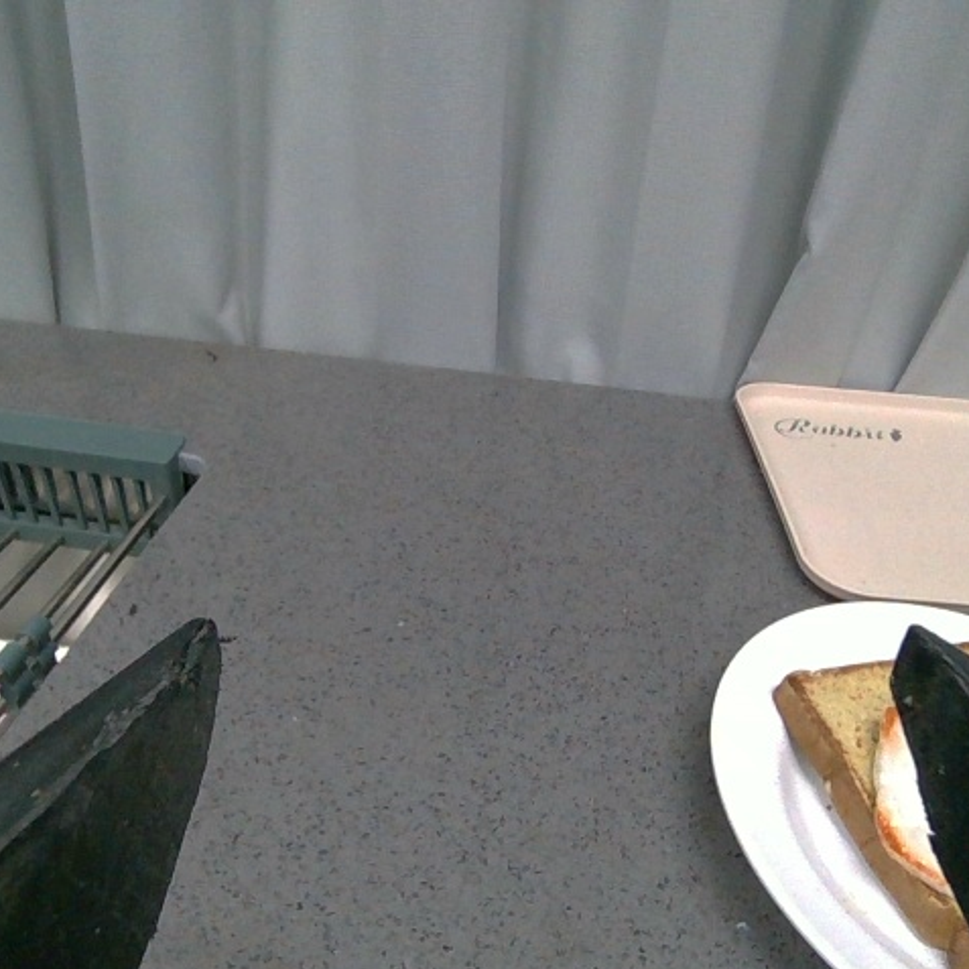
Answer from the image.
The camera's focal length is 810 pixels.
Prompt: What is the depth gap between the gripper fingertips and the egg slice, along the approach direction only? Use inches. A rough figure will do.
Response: 5in.

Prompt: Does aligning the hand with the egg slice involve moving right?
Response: Yes.

